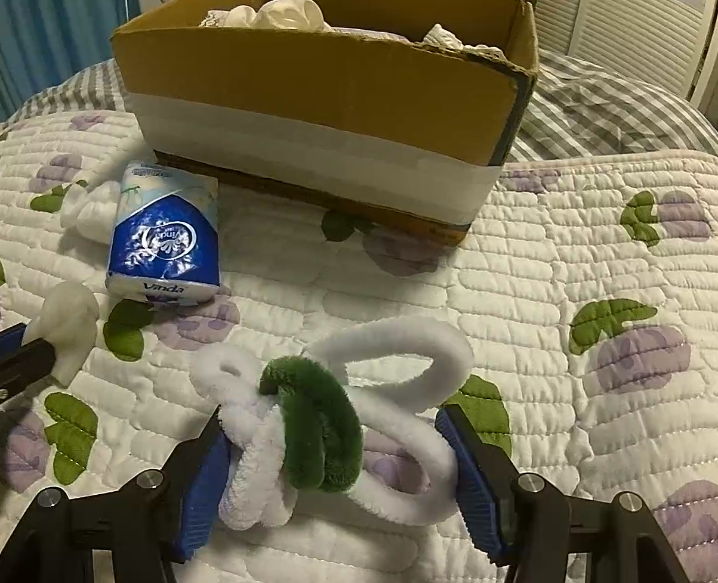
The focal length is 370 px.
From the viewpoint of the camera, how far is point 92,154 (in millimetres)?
219

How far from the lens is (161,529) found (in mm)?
56

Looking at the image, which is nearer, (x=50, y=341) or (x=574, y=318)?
(x=50, y=341)

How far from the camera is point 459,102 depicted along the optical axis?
126mm

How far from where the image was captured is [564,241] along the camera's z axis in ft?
0.658

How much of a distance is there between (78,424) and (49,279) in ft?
0.313

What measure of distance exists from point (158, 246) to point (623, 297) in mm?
230

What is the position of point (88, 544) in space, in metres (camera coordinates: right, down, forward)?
(-0.059, 0.055, 0.049)

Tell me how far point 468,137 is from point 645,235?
0.143m

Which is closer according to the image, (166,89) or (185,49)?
(185,49)

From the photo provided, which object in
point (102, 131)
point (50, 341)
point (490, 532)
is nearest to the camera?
point (490, 532)

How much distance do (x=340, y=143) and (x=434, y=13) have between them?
185 mm

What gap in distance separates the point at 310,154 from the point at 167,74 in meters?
0.089

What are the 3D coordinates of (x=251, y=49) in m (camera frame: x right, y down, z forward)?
(-0.043, -0.103, 0.126)

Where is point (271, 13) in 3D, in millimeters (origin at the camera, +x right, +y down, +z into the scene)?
(-45, -155, 157)

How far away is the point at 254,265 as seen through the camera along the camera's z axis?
0.182 m

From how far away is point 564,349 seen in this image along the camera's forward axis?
0.157 metres

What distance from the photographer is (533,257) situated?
0.197 metres

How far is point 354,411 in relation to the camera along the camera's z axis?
0.089m

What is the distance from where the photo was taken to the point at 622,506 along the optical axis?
57mm

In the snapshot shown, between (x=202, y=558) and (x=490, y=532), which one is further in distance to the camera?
(x=202, y=558)

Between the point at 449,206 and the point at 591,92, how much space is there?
0.219 meters

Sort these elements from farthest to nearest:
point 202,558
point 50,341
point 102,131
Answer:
point 102,131
point 50,341
point 202,558
